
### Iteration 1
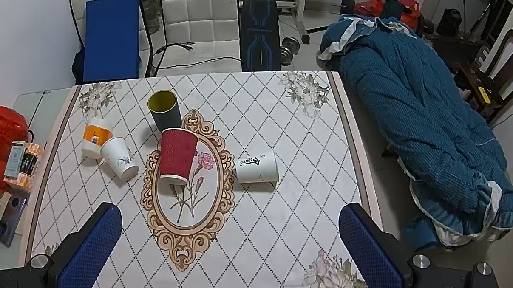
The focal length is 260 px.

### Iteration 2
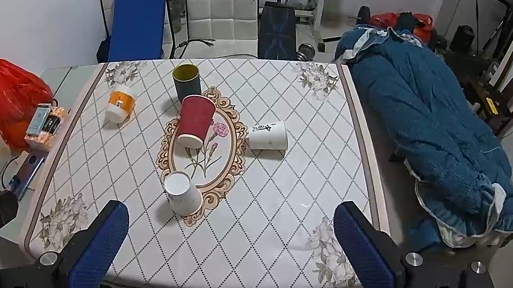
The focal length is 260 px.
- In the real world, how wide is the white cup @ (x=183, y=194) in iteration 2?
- 6.3 cm.
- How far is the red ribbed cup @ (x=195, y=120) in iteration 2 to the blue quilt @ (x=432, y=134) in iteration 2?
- 116.2 cm.
